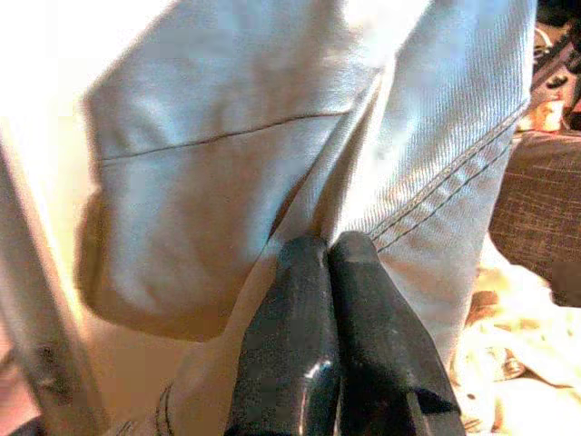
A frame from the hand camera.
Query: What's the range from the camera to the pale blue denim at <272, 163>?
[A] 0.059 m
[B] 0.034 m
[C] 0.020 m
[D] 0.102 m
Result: D
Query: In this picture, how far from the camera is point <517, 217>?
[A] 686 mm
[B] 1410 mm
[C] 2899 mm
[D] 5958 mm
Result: A
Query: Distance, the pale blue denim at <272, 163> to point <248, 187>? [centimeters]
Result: 1.0 cm
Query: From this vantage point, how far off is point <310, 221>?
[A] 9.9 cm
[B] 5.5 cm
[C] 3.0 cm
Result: A
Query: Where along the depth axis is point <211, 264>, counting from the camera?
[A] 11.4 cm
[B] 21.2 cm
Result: A
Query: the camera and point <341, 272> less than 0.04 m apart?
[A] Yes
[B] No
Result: B
